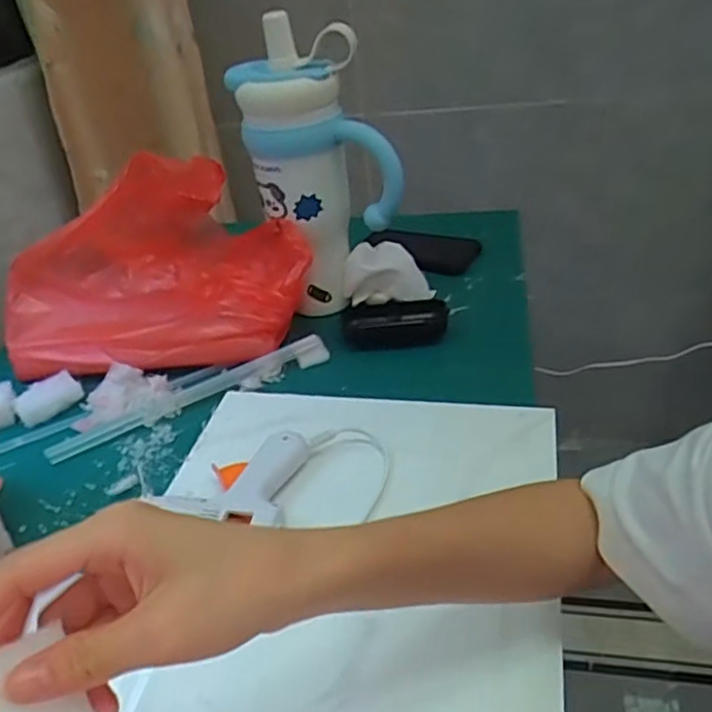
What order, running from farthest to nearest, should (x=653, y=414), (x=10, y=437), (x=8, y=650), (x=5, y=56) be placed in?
(x=653, y=414) → (x=5, y=56) → (x=10, y=437) → (x=8, y=650)

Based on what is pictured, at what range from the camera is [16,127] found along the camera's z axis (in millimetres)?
919

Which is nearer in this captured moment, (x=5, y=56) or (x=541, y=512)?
(x=541, y=512)

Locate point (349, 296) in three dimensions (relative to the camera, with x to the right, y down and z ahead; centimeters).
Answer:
(-0.7, -6.5, 72.8)

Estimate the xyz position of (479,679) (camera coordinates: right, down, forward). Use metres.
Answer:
(0.071, 0.186, 0.381)

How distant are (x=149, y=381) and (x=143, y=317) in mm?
77

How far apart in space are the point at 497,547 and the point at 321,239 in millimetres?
443

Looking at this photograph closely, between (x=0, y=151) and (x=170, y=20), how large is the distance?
0.307 meters

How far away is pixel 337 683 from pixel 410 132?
113.9cm

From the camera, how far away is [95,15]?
36.45 inches

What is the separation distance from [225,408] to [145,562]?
0.377 metres

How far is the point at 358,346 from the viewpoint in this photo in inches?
26.72

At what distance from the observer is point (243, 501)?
1.553 ft

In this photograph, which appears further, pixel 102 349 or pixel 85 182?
pixel 85 182

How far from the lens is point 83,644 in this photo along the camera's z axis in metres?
0.218

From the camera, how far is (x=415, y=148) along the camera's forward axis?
139.0 centimetres

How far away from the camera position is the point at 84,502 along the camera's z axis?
1.783ft

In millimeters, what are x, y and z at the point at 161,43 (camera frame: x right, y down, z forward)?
(-279, -446, 949)

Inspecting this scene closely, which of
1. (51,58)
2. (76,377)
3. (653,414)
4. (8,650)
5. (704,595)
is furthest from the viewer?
(653,414)

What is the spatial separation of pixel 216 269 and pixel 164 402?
150mm

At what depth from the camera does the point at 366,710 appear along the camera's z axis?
372mm

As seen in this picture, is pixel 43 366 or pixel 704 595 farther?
pixel 43 366

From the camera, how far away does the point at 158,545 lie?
0.232 meters
